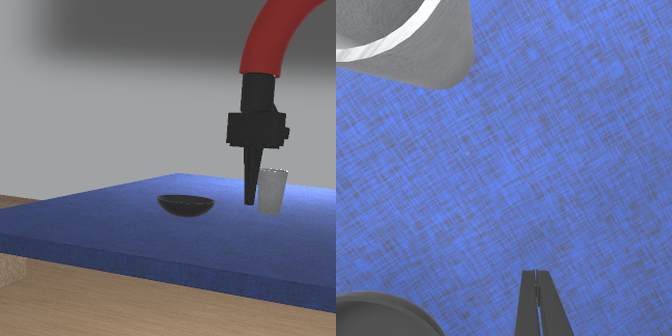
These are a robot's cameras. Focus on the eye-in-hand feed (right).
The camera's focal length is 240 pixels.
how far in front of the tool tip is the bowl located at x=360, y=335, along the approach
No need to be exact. Roughly 1 in.
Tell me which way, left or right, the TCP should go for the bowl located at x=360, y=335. Left for the bowl located at x=360, y=335.
